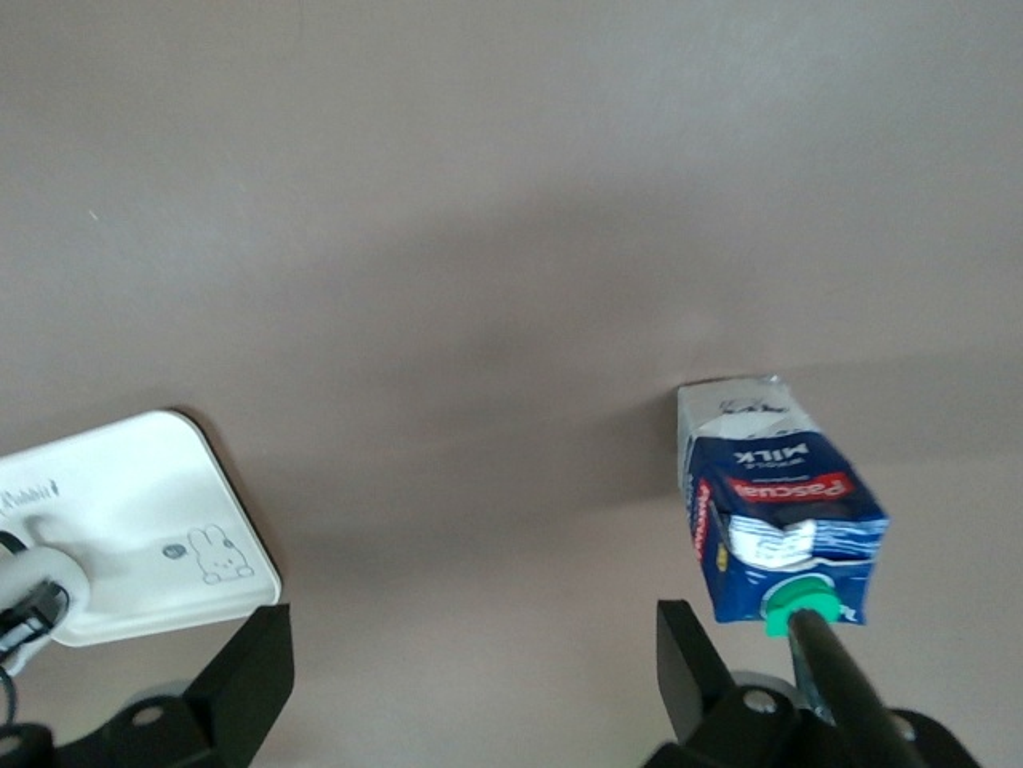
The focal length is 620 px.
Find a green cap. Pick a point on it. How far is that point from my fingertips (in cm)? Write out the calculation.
Where the fingertips would meet: at (474, 612), depth ≈ 16.4 cm
Green cap: at (811, 592), depth ≈ 26.9 cm
Ahead = object depth - fingertip depth = 26.9 - 16.4 = 10.5 cm
Right of the fingertips ≈ 14.1 cm
Down from the fingertips ≈ 3.1 cm
Distance = √(ahead² + right² + down²) = √(10.5² + 14.1² + 3.1²) = 17.9 cm
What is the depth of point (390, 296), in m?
0.467
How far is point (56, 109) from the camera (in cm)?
45.5
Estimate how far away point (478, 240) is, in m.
0.440
